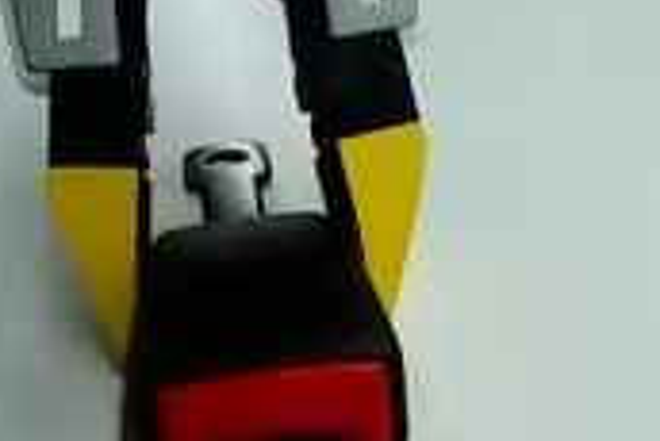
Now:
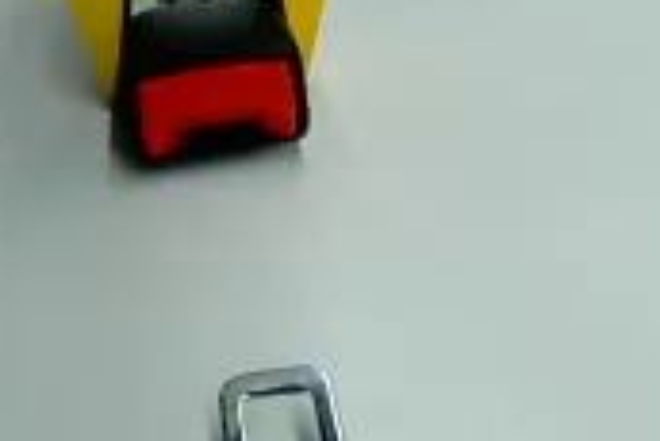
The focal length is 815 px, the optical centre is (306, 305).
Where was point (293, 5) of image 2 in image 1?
[372, 237]
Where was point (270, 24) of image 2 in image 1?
[343, 270]
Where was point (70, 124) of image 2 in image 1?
[71, 383]
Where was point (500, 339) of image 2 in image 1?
out of view
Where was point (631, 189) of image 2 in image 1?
out of view
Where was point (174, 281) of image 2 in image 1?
out of view
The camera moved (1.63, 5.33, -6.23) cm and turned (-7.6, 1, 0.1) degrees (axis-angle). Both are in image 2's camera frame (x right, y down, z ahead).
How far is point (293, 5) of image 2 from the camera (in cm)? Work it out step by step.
Match in image 1: (372, 237)
Lens distortion: too large to triangulate
Depth ~ 24.6 cm
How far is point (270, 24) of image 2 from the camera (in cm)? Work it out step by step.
Match in image 1: (343, 270)
Lens distortion: too large to triangulate
Depth ~ 23.0 cm
